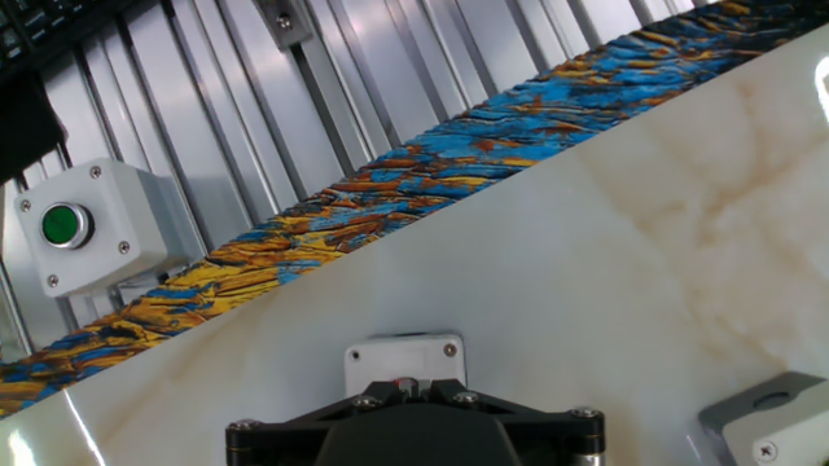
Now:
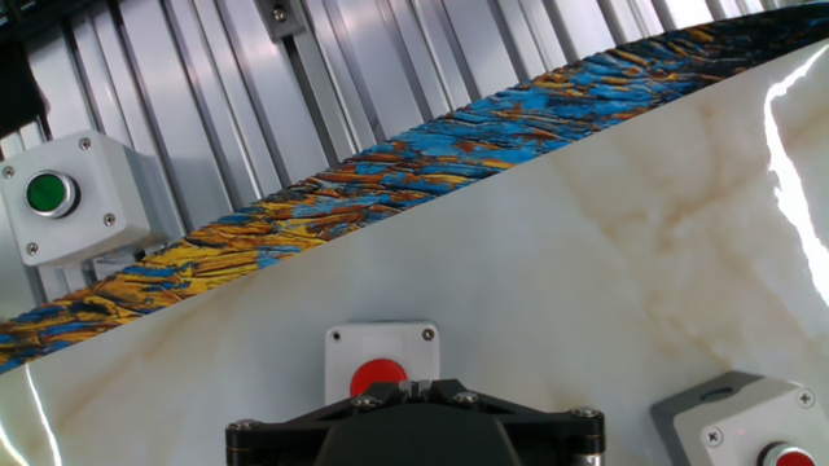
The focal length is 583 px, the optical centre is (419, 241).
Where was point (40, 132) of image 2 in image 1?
[61, 160]
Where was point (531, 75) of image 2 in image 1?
[551, 65]
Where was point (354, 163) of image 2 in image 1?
[369, 171]
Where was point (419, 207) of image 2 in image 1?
[438, 213]
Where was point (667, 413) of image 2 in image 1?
[717, 422]
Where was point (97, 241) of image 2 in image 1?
[115, 269]
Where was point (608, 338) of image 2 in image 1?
[648, 341]
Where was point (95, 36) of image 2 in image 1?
[106, 60]
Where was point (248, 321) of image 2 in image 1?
[271, 339]
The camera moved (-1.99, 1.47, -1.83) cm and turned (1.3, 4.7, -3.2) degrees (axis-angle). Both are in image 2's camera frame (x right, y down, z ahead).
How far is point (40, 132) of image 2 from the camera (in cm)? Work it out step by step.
Match in image 1: (61, 160)
Lens distortion: small
Corrected for the turn = (61, 160) rotated by (-1.3, -4.7, 3.2) degrees = (-2, 147)
Parallax in x = -2 - 40 = -42 px
Pixels from centre = -2 - 419 = -421 px
Depth = (focal length * move right - pixels from centre * move ahead) / parallax = (583 * (-1.99) - (-421) * (-1.83)) / (-42) = (-1160.17 - 770.43) / (-42) = -1930.6 / (-42) = 46.0 cm
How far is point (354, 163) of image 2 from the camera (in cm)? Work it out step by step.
Match in image 1: (369, 171)
Lens distortion: small
Corrected for the turn = (369, 171) rotated by (-1.3, -4.7, 3.2) degrees = (324, 180)
Parallax in x = 324 - 354 = -30 px
Pixels from centre = 324 - 419 = -95 px
Depth = (focal length * move right - pixels from centre * move ahead) / parallax = (583 * (-1.99) - (-95) * (-1.83)) / (-30) = (-1160.17 - 173.85) / (-30) = -1334.02 / (-30) = 44.5 cm
